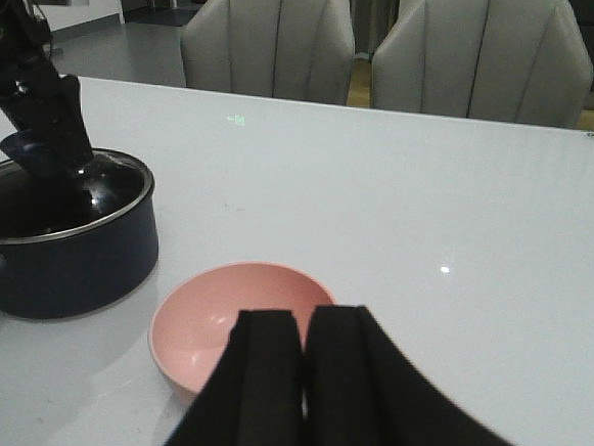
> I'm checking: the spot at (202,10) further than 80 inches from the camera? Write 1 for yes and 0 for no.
0
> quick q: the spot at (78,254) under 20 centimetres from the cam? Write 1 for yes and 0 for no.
0
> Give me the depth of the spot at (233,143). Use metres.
0.761 metres
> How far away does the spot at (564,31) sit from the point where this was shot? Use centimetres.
108.6 centimetres
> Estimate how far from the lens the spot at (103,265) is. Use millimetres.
421 millimetres
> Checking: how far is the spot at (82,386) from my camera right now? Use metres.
0.380 metres
